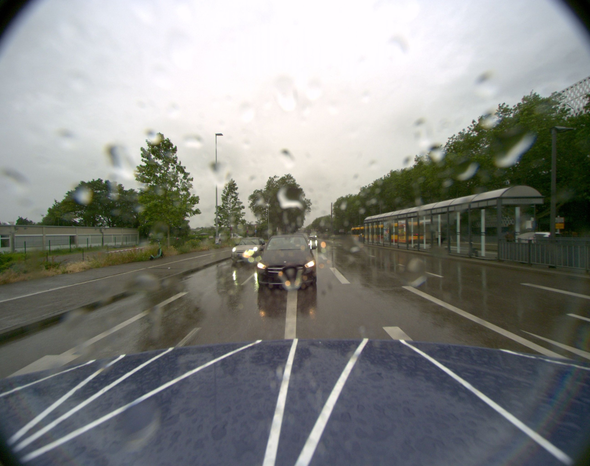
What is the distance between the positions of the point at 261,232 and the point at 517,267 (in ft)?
170

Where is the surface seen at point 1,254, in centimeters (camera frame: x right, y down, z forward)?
(-1763, 117, 1241)

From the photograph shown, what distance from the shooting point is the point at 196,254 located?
644 inches

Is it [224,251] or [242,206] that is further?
[242,206]

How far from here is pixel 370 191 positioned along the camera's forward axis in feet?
202

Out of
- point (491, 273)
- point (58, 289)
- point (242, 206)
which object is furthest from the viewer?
point (242, 206)

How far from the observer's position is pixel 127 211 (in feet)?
175

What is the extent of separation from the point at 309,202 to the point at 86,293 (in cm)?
5594

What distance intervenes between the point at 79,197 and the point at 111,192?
782cm

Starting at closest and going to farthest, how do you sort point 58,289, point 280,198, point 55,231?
point 58,289
point 55,231
point 280,198

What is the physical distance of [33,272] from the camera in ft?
26.8

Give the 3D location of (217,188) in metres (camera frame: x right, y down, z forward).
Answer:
(-8.38, -4.91, 22.00)

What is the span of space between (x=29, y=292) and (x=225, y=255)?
10.1m

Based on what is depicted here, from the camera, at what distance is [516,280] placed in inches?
256

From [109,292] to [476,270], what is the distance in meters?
12.9

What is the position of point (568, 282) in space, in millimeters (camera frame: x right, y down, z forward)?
(7657, 1319, 5825)

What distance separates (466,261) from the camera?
31.8 feet

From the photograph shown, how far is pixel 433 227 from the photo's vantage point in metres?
12.5

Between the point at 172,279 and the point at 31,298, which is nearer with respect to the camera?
the point at 31,298

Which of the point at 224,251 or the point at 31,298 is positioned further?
the point at 224,251

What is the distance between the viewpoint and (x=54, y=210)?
52.5 metres

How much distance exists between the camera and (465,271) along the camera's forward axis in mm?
10212

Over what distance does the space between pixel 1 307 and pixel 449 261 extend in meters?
15.3
